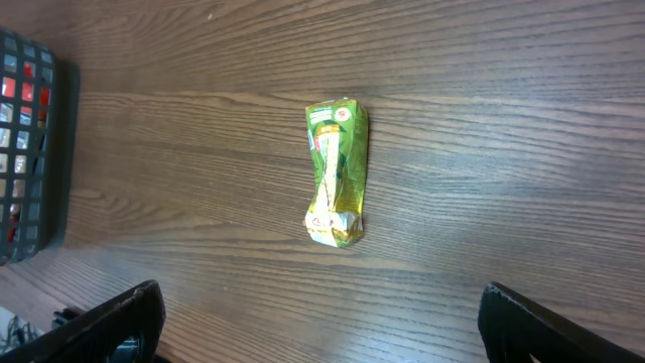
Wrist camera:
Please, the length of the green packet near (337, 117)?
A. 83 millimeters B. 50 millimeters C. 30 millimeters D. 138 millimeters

D. 138 millimeters

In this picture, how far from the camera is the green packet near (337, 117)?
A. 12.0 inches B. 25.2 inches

A. 12.0 inches

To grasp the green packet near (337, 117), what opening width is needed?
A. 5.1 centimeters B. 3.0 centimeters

A. 5.1 centimeters

